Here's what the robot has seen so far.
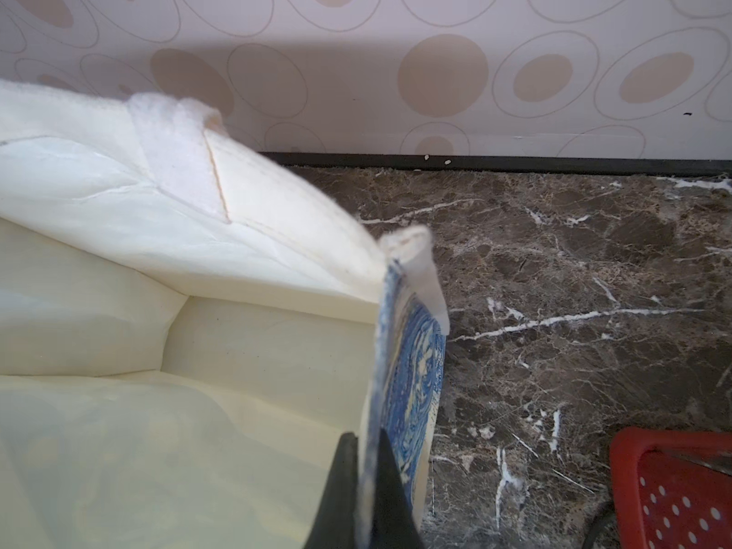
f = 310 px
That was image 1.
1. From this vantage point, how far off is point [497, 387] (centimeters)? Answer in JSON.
{"value_cm": 35.4}
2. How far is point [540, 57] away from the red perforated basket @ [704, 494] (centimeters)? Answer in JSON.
{"value_cm": 37.7}
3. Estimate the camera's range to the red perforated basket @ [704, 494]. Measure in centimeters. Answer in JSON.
{"value_cm": 21.8}
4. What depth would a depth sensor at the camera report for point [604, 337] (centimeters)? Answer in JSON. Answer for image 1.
{"value_cm": 35.3}
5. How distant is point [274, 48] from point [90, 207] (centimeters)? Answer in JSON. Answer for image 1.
{"value_cm": 29.0}
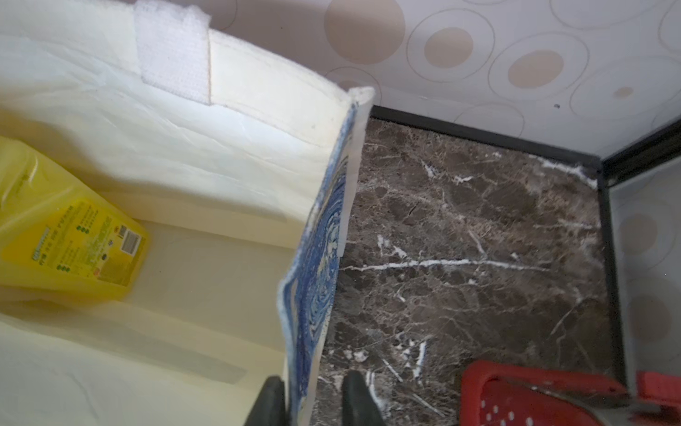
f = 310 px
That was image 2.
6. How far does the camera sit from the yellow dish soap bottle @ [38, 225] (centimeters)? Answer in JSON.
{"value_cm": 21.6}
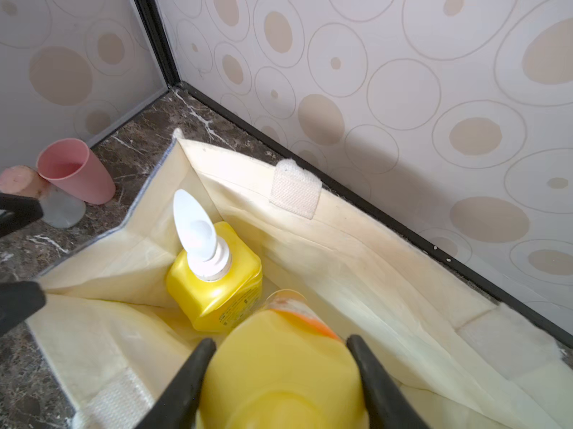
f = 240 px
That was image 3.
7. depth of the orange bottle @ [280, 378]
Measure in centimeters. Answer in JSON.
{"value_cm": 6.4}
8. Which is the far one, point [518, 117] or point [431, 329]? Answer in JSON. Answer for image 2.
{"value": "point [518, 117]"}
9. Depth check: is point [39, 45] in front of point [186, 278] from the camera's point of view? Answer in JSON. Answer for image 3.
{"value": false}
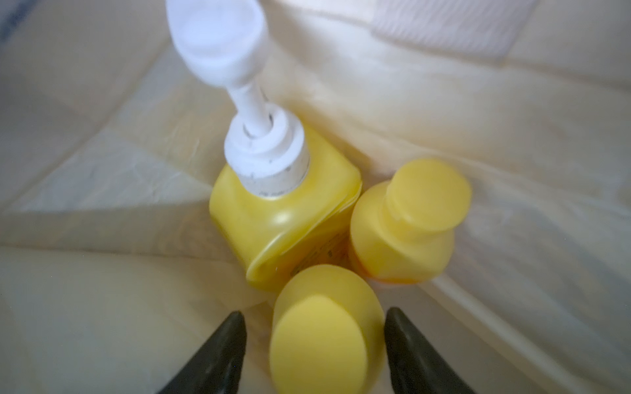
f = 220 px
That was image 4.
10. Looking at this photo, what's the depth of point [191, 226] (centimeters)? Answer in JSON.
{"value_cm": 14.2}
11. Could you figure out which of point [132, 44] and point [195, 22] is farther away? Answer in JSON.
{"value": "point [132, 44]"}
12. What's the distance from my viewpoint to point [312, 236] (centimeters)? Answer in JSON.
{"value_cm": 11.7}
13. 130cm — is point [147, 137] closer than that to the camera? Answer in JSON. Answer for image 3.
{"value": true}
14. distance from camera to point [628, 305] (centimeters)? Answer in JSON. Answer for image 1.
{"value_cm": 35.9}
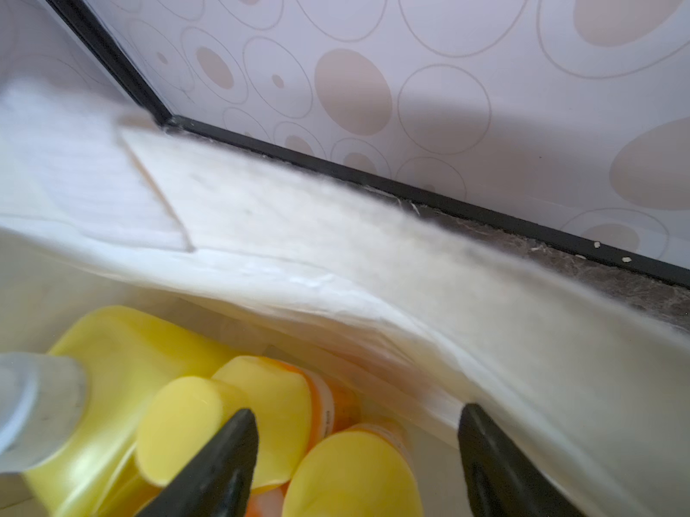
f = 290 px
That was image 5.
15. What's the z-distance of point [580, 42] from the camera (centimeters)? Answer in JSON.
{"value_cm": 20.9}
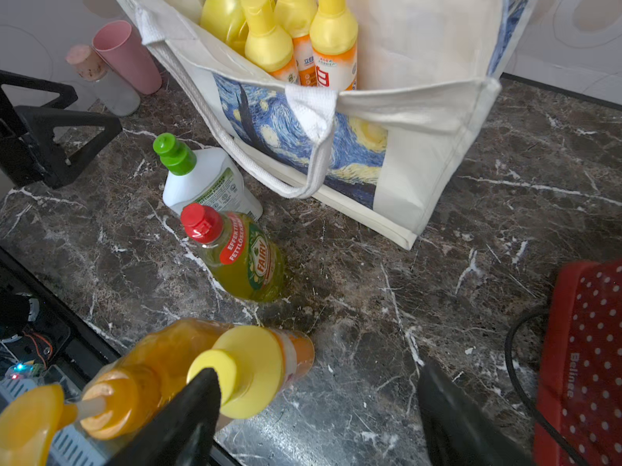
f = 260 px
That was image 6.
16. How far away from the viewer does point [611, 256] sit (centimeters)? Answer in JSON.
{"value_cm": 34.6}
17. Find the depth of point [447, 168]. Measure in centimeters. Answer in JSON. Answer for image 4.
{"value_cm": 8.3}
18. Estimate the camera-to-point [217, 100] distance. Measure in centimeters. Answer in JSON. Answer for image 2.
{"value_cm": 14.8}
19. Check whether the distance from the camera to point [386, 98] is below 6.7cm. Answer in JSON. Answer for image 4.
{"value": false}
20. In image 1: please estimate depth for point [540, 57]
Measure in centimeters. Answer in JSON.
{"value_cm": 32.4}
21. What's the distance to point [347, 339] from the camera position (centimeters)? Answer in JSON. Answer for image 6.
{"value_cm": 35.8}
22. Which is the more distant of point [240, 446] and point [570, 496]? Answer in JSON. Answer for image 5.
{"value": "point [570, 496]"}
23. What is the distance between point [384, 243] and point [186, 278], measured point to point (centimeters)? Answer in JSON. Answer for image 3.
{"value_cm": 17.2}
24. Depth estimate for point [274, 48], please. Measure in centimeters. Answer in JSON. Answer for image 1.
{"value_cm": 35.3}
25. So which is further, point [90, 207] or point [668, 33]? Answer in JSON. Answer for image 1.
{"value": "point [668, 33]"}
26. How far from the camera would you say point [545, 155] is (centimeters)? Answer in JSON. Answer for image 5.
{"value_cm": 29.3}
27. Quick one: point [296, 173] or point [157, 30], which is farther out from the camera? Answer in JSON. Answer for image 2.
{"value": "point [296, 173]"}
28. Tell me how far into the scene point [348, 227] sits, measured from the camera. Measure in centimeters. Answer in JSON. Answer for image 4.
{"value_cm": 13.2}
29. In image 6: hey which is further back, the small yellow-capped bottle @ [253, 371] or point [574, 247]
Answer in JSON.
{"value": "point [574, 247]"}
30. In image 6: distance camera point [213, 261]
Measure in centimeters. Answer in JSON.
{"value_cm": 24.9}
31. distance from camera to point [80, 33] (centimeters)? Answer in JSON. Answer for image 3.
{"value_cm": 44.9}
